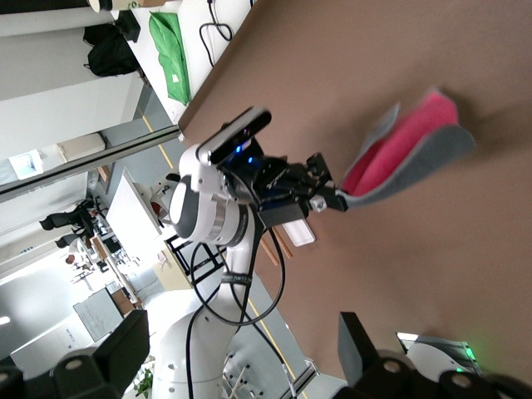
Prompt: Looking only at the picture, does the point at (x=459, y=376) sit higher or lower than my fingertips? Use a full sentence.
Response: The point at (x=459, y=376) is lower in the picture.

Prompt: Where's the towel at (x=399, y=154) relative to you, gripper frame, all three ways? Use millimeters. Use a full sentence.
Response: Relative to the jaws and in their own frame, the towel at (x=399, y=154) is 223 mm to the right, 93 mm up and 357 mm forward.

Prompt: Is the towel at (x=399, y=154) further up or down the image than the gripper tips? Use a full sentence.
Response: In the image, the towel at (x=399, y=154) appears further up.

